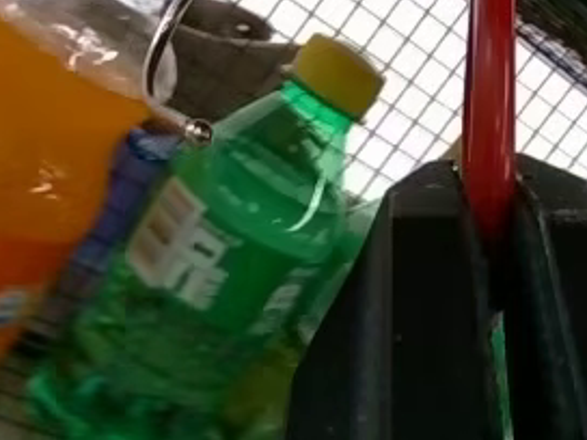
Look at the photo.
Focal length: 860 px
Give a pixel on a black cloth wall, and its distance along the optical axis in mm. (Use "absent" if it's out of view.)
absent
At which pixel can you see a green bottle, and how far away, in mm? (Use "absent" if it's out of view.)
<219, 279>, 292 mm
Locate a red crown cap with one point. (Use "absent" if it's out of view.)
absent
